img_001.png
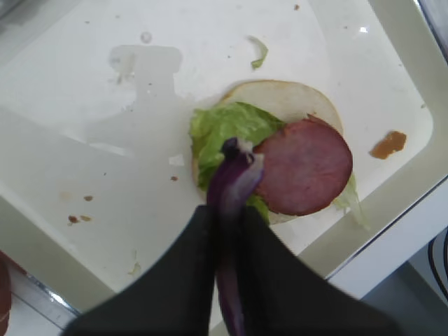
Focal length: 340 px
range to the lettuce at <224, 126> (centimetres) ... 17.1
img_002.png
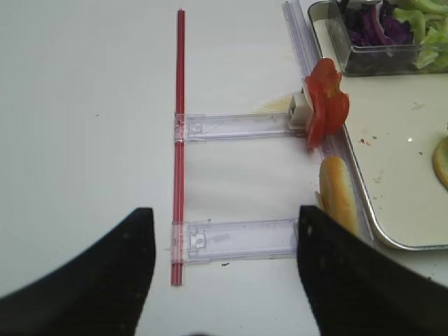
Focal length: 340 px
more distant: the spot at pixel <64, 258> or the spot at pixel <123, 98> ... spot at pixel <123, 98>
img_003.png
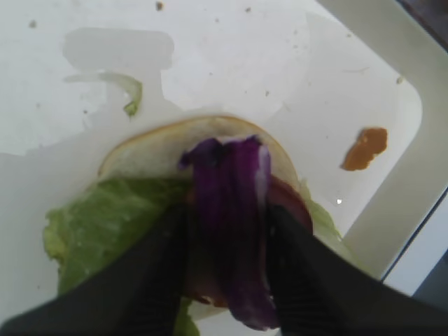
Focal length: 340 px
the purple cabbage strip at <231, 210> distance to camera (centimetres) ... 10.8
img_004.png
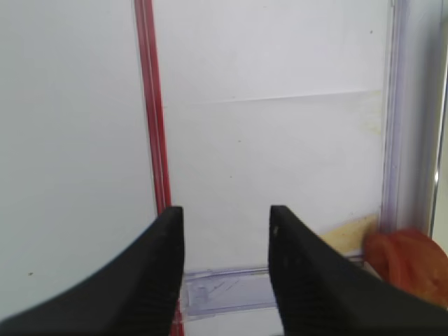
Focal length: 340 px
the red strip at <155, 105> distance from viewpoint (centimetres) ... 22.7
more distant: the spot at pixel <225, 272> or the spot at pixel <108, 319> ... spot at pixel <225, 272>
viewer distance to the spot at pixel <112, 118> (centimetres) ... 22.7
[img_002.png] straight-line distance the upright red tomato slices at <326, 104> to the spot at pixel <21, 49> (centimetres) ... 42.0
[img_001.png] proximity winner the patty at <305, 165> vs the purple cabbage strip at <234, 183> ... purple cabbage strip
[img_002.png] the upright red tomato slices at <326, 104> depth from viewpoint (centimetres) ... 36.9
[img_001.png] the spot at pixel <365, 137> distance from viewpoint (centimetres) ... 23.0
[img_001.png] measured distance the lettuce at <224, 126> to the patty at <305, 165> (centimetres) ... 5.4
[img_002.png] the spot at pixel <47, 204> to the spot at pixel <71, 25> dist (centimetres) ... 29.1
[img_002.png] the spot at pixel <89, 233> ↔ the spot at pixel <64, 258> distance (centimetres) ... 3.0
